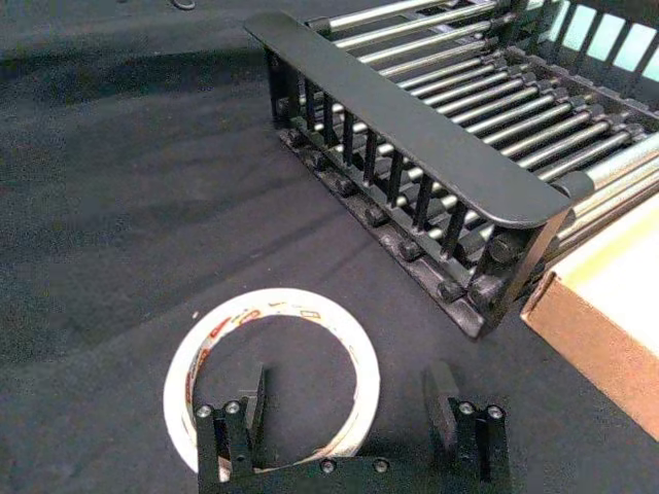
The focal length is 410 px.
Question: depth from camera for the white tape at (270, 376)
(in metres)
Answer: 0.189

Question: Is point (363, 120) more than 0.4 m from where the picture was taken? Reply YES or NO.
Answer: NO

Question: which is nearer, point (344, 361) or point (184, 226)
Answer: point (344, 361)

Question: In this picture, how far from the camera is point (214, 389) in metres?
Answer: 0.185

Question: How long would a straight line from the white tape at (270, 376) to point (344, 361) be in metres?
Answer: 0.035

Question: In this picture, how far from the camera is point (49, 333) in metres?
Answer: 0.206

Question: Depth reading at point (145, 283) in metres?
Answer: 0.227

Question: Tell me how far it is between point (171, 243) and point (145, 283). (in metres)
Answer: 0.031

